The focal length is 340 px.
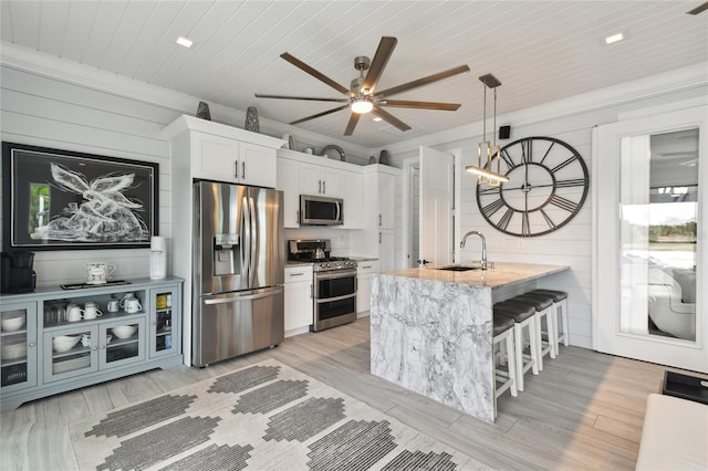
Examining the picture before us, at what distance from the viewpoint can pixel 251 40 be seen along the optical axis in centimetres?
259

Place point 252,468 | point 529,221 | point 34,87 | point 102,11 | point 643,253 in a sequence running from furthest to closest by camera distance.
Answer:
1. point 529,221
2. point 643,253
3. point 34,87
4. point 102,11
5. point 252,468

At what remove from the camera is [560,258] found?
3.84 m

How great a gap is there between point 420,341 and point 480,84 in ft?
8.34

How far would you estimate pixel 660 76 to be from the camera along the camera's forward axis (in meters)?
3.17

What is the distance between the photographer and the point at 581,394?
2.63 meters

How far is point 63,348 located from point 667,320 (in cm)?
539

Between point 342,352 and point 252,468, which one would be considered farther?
point 342,352

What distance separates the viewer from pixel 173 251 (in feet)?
11.5

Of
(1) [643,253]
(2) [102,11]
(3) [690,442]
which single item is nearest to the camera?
(3) [690,442]

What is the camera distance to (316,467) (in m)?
1.84

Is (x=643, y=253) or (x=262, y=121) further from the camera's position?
(x=262, y=121)

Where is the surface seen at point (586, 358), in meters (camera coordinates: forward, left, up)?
(3.38, -2.34, -1.24)

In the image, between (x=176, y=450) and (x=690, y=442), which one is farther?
(x=176, y=450)

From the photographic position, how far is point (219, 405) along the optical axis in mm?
2484

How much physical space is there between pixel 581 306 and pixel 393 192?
292 cm

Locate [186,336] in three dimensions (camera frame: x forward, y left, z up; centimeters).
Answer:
(324, 162, -98)

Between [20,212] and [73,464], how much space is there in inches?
81.1

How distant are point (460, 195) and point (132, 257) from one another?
3960 mm

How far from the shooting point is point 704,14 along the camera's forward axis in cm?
231

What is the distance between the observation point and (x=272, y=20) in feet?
7.70

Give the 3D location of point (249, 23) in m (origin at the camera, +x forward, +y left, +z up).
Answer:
(2.39, 0.75, 1.51)

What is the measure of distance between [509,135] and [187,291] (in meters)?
4.05
